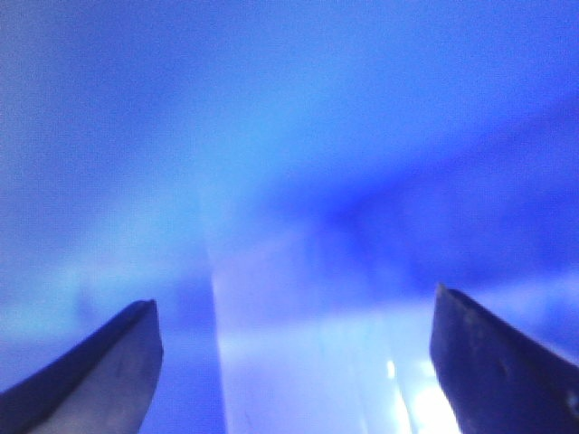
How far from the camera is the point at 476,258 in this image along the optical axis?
0.14 metres

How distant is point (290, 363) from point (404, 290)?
8.0 cm

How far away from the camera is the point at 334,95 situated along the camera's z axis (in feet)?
0.32

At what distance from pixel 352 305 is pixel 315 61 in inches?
4.69

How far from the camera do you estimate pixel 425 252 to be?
15.1 centimetres

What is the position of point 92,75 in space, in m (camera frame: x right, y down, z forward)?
(-0.033, -0.022, 0.077)

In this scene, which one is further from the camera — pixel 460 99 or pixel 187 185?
pixel 187 185

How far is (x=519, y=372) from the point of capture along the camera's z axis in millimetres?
77

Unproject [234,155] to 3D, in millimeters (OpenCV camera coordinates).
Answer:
(-14, -13, 118)

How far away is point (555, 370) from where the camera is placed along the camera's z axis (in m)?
0.08

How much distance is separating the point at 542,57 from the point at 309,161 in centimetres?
6.2

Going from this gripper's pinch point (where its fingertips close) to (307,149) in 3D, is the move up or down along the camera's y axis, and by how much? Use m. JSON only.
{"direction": "up", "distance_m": 0.048}

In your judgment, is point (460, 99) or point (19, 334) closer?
point (460, 99)

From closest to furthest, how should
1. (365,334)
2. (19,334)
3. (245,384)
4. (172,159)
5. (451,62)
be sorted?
(451,62), (172,159), (365,334), (19,334), (245,384)

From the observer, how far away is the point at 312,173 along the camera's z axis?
0.14 meters

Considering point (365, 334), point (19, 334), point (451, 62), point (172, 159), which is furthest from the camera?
point (19, 334)

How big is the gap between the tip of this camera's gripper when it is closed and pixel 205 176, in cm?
5.0

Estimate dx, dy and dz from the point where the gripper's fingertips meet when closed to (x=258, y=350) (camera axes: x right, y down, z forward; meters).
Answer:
(-0.018, 0.043, 0.117)

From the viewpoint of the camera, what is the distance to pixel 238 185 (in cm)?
14.1

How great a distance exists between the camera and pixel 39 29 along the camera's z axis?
0.07 meters

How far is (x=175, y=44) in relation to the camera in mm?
72

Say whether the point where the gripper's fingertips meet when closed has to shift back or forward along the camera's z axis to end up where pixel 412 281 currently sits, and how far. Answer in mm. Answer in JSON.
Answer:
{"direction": "forward", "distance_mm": 39}

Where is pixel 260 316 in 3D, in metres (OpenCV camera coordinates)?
(-0.014, 0.058, 0.233)

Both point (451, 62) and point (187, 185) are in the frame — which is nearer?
point (451, 62)

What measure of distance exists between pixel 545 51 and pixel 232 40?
0.216 ft

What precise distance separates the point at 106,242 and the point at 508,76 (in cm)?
15.2
